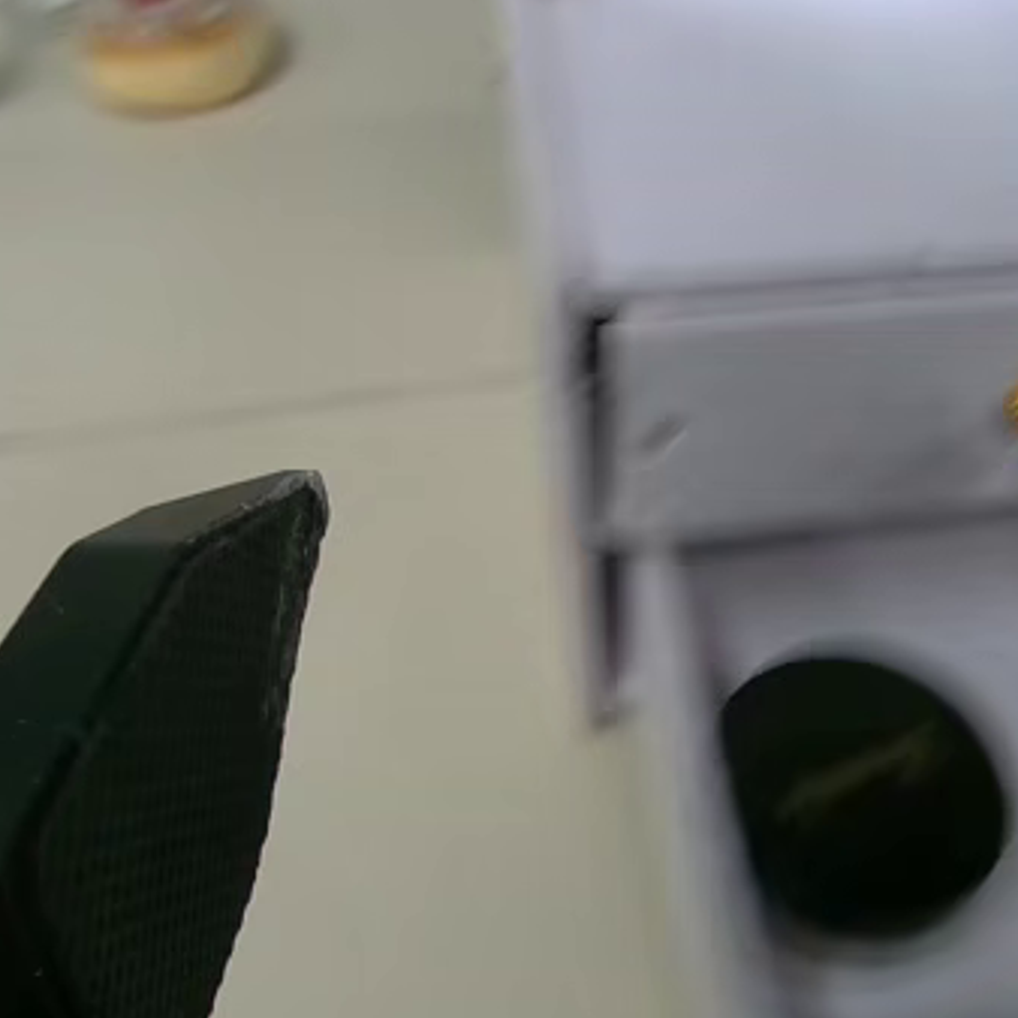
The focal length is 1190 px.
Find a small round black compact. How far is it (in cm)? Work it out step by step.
Pixel: (868, 790)
Edges: (835, 655), (905, 938)
Size in the image = √((905 - 835)² + (938 - 655)²) = 292 px
Real size ≈ 5.0 cm
Depth = focal length × real size / size in the image = 1190 × 5.0 / 292 = 20.4 cm
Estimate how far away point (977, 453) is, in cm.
21.3
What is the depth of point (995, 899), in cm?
21.8
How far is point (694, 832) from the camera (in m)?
0.19
